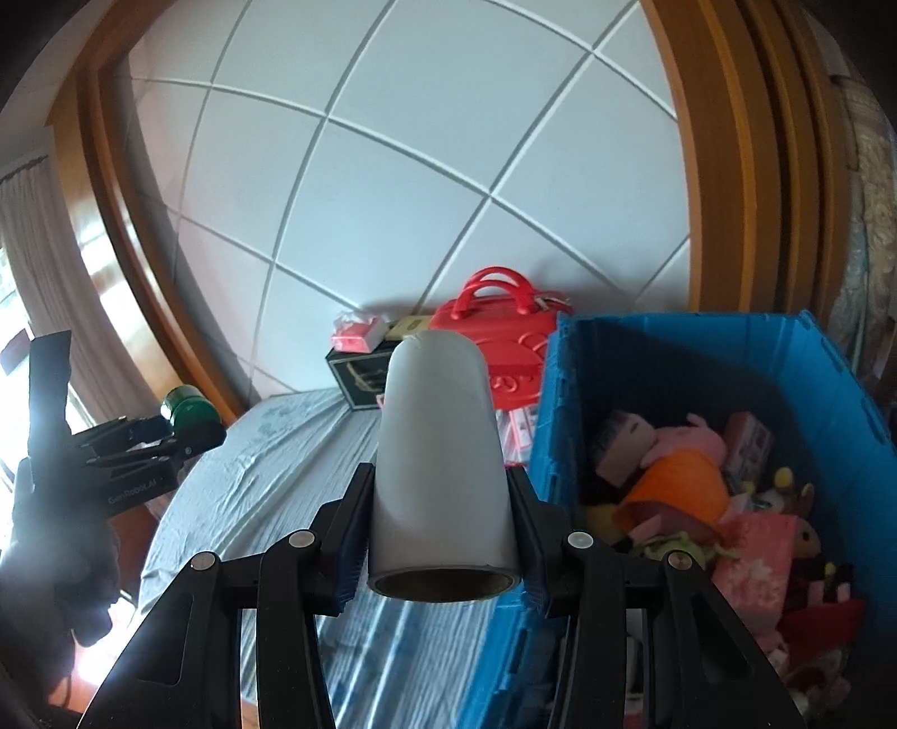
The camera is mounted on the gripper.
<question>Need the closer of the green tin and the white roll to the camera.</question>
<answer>The white roll.</answer>
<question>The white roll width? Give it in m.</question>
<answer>Roughly 0.041 m.</answer>
